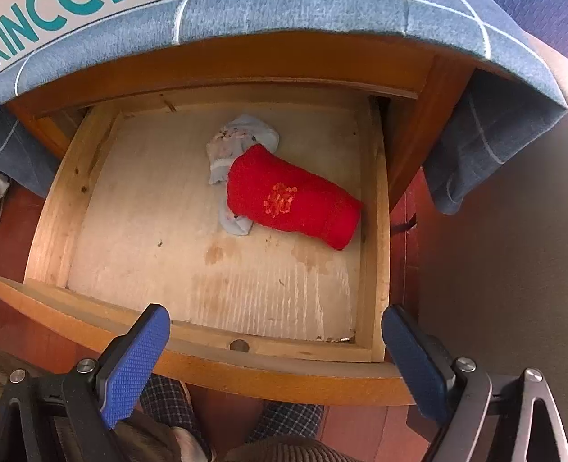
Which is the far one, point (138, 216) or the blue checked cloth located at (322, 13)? point (138, 216)
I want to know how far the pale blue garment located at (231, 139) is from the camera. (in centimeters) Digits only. 31.1
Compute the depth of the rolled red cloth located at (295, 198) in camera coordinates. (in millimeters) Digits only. 266
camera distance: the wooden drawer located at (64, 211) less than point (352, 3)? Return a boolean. False
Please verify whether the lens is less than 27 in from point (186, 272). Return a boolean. True
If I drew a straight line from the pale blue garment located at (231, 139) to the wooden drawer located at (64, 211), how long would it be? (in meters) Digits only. 0.230
